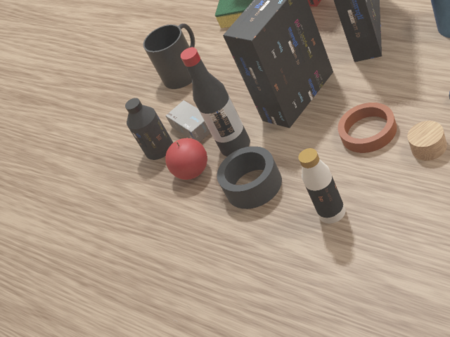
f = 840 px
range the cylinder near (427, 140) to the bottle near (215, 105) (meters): 0.37
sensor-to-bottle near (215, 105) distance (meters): 1.48
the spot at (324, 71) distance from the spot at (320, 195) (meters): 0.36
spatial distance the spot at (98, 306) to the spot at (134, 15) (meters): 0.85
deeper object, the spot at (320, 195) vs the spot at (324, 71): spot at (324, 71)
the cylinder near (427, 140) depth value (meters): 1.37
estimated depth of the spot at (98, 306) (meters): 1.43
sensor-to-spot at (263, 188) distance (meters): 1.43
